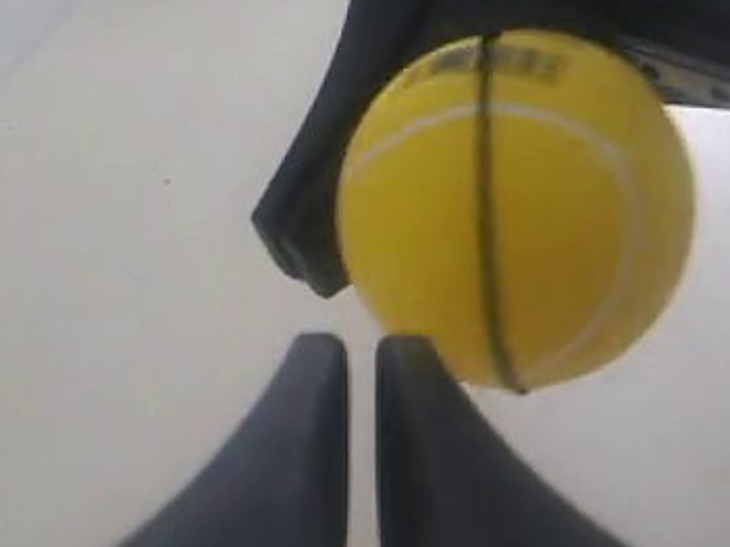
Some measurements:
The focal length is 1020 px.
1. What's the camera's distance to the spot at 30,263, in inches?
approx. 19.9 inches
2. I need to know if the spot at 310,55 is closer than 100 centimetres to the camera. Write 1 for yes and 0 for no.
1
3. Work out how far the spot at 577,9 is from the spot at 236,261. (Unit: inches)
approx. 11.9 inches
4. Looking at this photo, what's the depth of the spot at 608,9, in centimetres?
approx. 19.1 centimetres
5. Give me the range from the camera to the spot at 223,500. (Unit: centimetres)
approx. 8.2 centimetres
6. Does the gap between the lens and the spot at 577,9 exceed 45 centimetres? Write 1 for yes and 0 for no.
0
